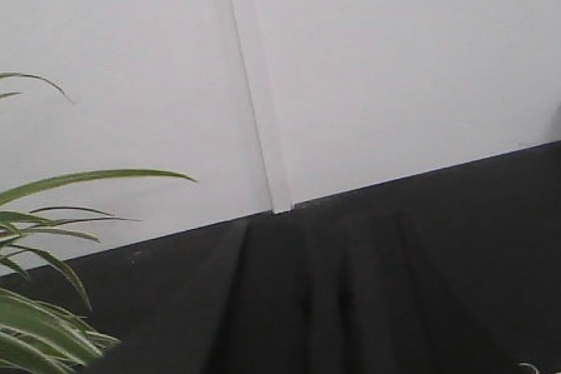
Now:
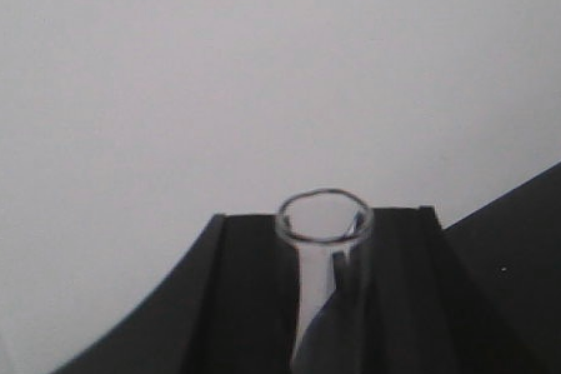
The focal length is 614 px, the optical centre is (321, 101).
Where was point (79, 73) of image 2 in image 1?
out of view
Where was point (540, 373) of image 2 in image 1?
on the gripper
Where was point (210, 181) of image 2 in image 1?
[458, 4]
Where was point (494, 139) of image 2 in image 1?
out of view
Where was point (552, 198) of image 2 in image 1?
out of view
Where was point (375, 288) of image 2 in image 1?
on the gripper
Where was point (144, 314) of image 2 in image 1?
on the gripper
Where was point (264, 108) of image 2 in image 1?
out of view
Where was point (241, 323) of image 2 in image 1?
on the gripper
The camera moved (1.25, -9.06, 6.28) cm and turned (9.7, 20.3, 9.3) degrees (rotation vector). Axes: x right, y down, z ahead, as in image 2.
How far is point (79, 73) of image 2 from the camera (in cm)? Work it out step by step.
Same point in image 1: out of view, so can't triangulate
Depth ≈ 66.6 cm
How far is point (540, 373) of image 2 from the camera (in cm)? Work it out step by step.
Same point in image 1: it moves with the camera, so can't triangulate
Depth ≈ 7.8 cm
